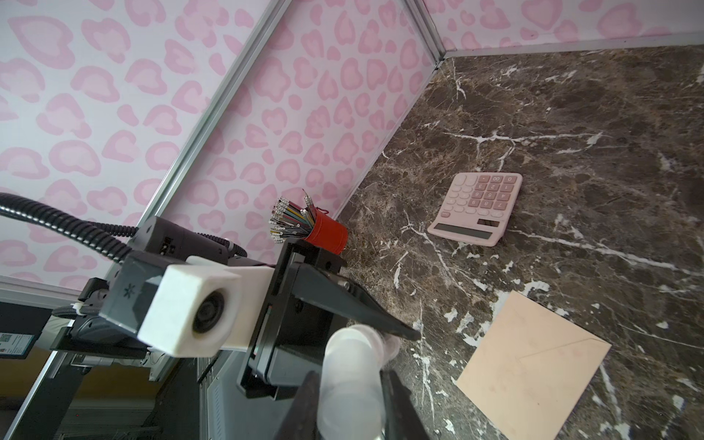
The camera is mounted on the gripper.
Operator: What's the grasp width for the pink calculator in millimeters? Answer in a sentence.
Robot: I'd estimate 116 mm.
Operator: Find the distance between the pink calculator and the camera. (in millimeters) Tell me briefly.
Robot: 441 mm from the camera.
